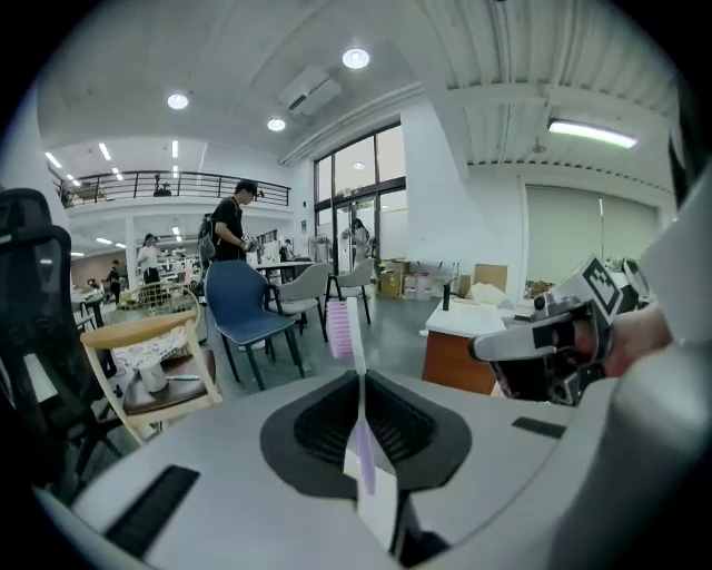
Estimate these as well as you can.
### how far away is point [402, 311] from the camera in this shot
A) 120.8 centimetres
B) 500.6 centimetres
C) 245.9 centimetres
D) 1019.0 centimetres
C

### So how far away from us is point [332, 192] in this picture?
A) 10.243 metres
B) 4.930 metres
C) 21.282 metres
B

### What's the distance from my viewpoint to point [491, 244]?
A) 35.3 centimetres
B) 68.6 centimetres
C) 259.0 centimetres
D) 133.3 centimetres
C

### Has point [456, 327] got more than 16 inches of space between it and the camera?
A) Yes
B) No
A

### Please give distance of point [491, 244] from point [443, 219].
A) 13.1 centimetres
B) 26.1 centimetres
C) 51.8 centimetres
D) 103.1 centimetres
D

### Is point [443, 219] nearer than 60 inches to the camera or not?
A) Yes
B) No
B

